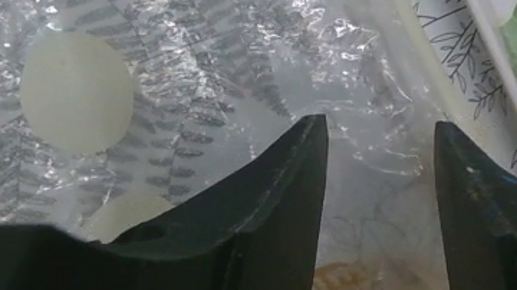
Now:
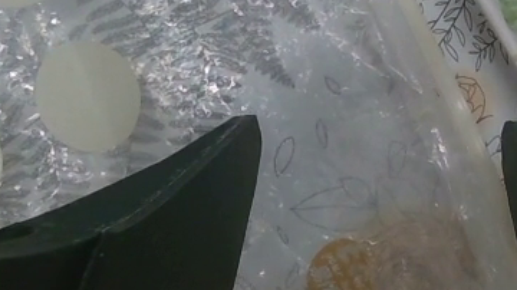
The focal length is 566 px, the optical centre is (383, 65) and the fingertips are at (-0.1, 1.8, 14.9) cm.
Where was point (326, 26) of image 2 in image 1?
[328, 59]
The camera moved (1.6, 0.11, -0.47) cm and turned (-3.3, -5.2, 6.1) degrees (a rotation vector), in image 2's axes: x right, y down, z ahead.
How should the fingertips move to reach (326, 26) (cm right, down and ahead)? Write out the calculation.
Same point in image 1: (328, 59)
Lens distortion: small
Corrected for the turn = (328, 59) rotated by (3.3, 5.2, -6.1) degrees = (377, 30)
Parallax in x = 377 - 326 = 51 px
Pixels from centre = 377 - 383 = -6 px
Depth = (focal length × move right - pixels from centre × move ahead) / parallax = (566 × 1.6 - (-6) × (-0.47)) / 51 = (905.6 - 2.82) / 51 = 902.78 / 51 = 17.7 cm
Right of the camera = (x - centre x) × depth / focal length = (326 - 383) × 17.7 / 566 = -1.8 cm
Down from the camera = (y - centre y) × depth / focal length = (26 - 65) × 17.7 / 566 = -1.2 cm
From the fingertips = (right, down, depth) - fingertips = (-1.8, -1.2, 17.7) - (-0.1, 1.8, 14.9) = (-1.7, -3.0, 2.8) cm
Between the fingers? no
